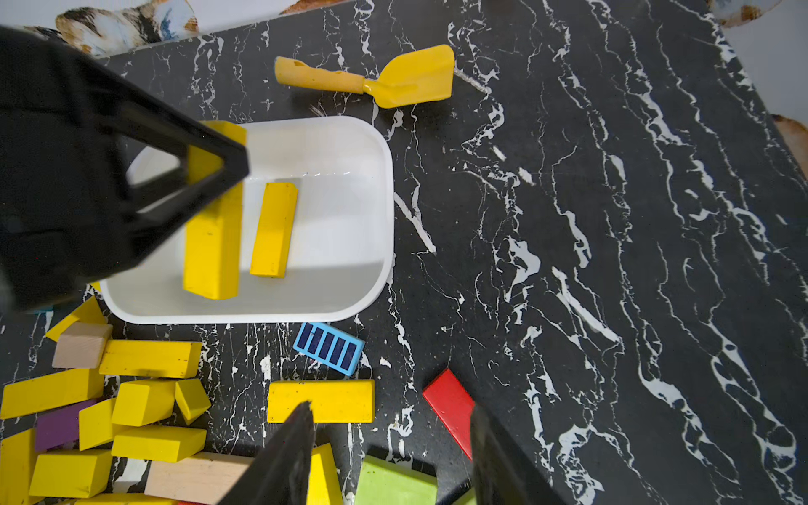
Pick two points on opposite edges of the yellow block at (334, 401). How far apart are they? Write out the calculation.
True size ≈ 9.1 cm
Opposite edges: (268, 402), (373, 401)
Size in pixels = √((373 - 268)² + (402 - 401)²) = 105 px
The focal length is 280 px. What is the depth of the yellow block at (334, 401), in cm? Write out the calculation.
Distance from the camera = focal length · true size / size in pixels = 280 · 9.1 / 105 = 24.3 cm
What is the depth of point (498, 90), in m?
0.312
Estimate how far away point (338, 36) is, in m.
0.358
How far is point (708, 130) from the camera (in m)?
0.274
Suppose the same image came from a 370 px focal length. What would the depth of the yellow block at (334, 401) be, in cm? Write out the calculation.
Distance from the camera = focal length · true size / size in pixels = 370 · 9.1 / 105 = 32.1 cm
